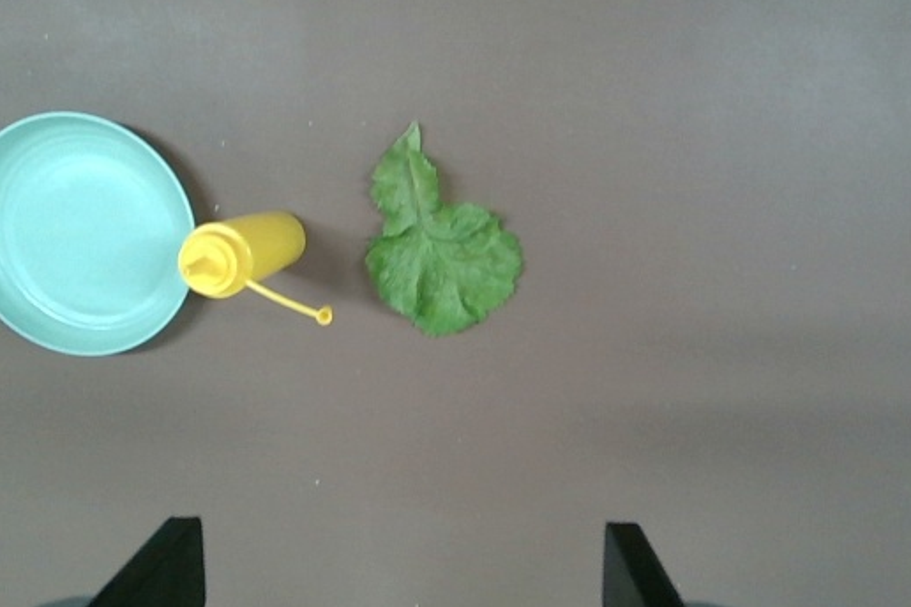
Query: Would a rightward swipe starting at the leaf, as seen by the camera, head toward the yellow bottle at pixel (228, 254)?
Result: No
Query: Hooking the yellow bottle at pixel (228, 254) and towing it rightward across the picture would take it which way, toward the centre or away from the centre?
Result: Toward the centre
